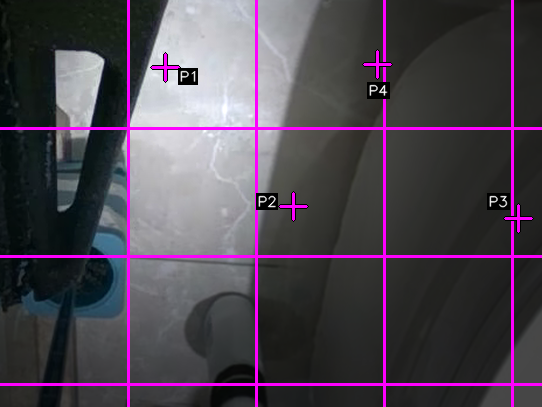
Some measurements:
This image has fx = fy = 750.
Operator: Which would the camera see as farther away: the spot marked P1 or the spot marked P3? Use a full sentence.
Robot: Between the spot marked P1 and the spot marked P3, the object deeper in the scene is the spot marked P1.
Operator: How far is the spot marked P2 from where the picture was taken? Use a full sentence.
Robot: The camera's distance to the spot marked P2 comes out to 0.872 meters.
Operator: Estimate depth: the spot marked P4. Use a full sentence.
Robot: In this image, the depth of the spot marked P4 is roughly 0.808 meters.
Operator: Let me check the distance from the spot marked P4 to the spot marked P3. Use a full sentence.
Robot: The estimated distance from the spot marked P3 to the spot marked P4 is 0.370 meters.
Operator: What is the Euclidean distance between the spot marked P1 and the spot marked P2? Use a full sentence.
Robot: Measured in 3D, the distance from the spot marked P1 to the spot marked P2 is 0.219 meters.
